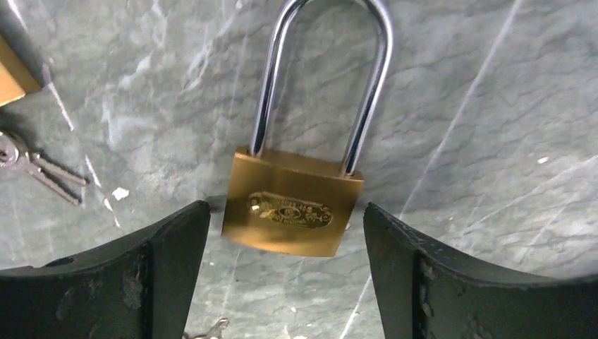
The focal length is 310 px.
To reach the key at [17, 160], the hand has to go left.
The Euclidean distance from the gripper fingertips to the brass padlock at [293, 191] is 1.5 cm.
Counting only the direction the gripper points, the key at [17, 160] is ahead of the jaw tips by 0.7 cm.
